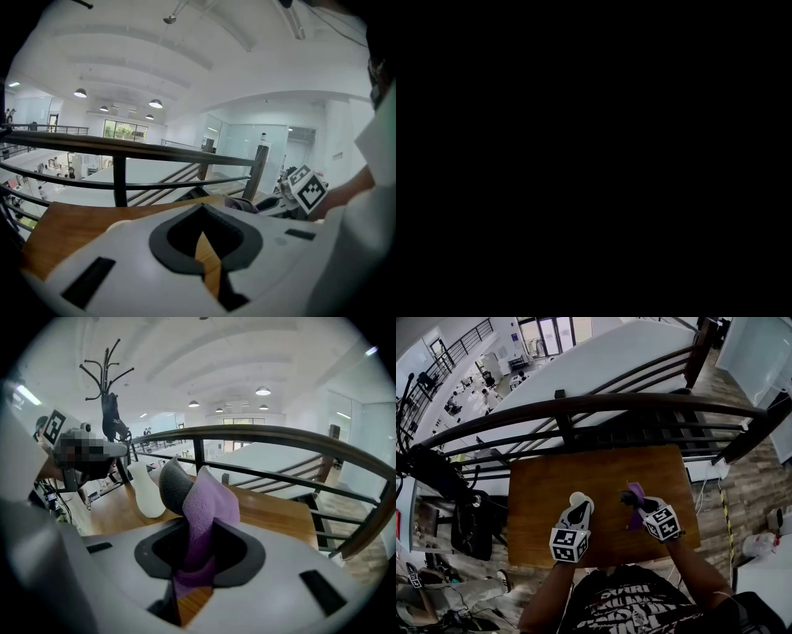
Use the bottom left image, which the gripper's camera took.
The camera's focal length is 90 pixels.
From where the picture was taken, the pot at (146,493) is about 268 mm away.
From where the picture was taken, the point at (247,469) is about 481 mm away.
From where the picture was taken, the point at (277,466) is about 1492 mm away.
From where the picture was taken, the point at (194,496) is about 94 mm away.
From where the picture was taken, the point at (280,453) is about 1421 mm away.
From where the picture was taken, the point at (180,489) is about 97 mm away.
